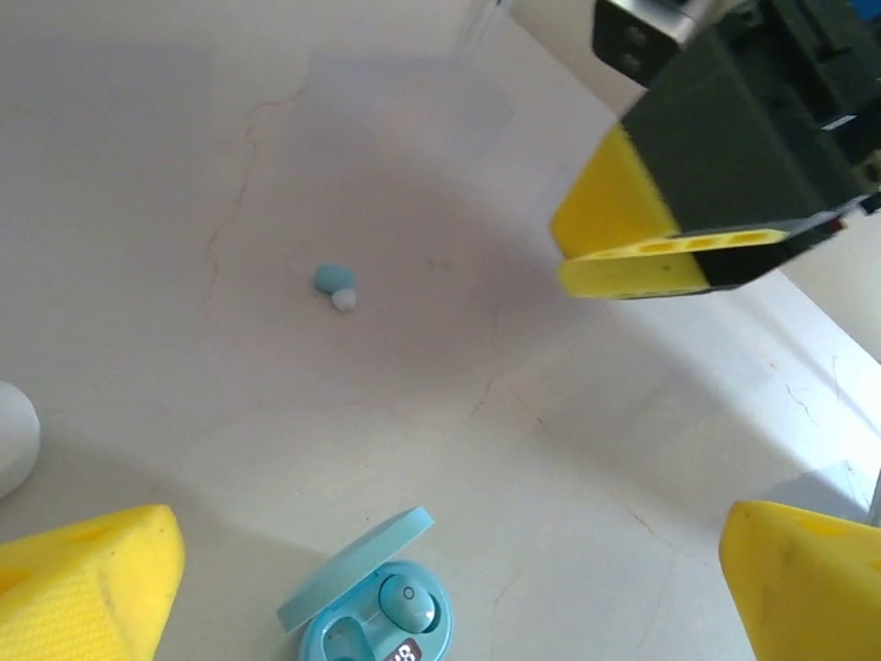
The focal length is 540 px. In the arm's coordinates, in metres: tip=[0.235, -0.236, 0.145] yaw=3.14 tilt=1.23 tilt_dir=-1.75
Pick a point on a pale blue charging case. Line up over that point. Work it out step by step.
Pale blue charging case: pixel (350, 630)
Going straight down, the gripper lands: below the picture
Error right in the picture ≈ 0.018 m
Error up in the picture ≈ 0.010 m
Picture right, in the arm's axes = (cos(yaw), sin(yaw)) = (cos(3.14), sin(3.14)) = (-1.000, 0.002)
Picture up, in the arm's axes = (-sin(yaw), cos(yaw)) = (-0.002, -1.000)
Move = error right × picture right + error up × picture up = 0.018 × (-1.000, 0.002) + 0.010 × (-0.002, -1.000) = (-0.018, -0.010) m
New position = tip + move = (0.235, -0.236) + (-0.018, -0.010) = (0.217, -0.246) m
Length of the move = √((-0.018)² + (-0.010)²) = 0.021 m
Lined up already (within 0.02 m)? 0.021 ≥ 0.02, so no
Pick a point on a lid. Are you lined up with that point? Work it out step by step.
Lid: pixel (368, 551)
Going straight down, the gripper lands: below the picture
Error right in the picture ≈ 0.011 m
Error up in the picture ≈ 0.024 m
Picture right, in the arm's axes = (cos(yaw), sin(yaw)) = (cos(3.14), sin(3.14)) = (-1.000, 0.002)
Picture up, in the arm's axes = (-sin(yaw), cos(yaw)) = (-0.002, -1.000)
Move = error right × picture right + error up × picture up = 0.011 × (-1.000, 0.002) + 0.024 × (-0.002, -1.000) = (-0.011, -0.024) m
New position = tip + move = (0.235, -0.236) + (-0.011, -0.024) = (0.224, -0.260) m
Length of the move = √((-0.011)² + (-0.024)²) = 0.026 m
Lined up (within 0.02 m)? 0.026 ≥ 0.02, so no
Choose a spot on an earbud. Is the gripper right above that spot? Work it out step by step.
Earbud: pixel (405, 602)
Going straight down, the gripper lands: below the picture
Error right in the picture ≈ 0.035 m
Error up in the picture ≈ 0.020 m
Picture right, in the arm's axes = (cos(yaw), sin(yaw)) = (cos(3.14), sin(3.14)) = (-1.000, 0.002)
Picture up, in the arm's axes = (-sin(yaw), cos(yaw)) = (-0.002, -1.000)
Move = error right × picture right + error up × picture up = 0.035 × (-1.000, 0.002) + 0.020 × (-0.002, -1.000) = (-0.035, -0.020) m
New position = tip + move = (0.235, -0.236) + (-0.035, -0.020) = (0.200, -0.256) m
Length of the move = √((-0.035)² + (-0.020)²) = 0.040 m
Lined up (within 0.02 m)? 0.040 ≥ 0.02, so no
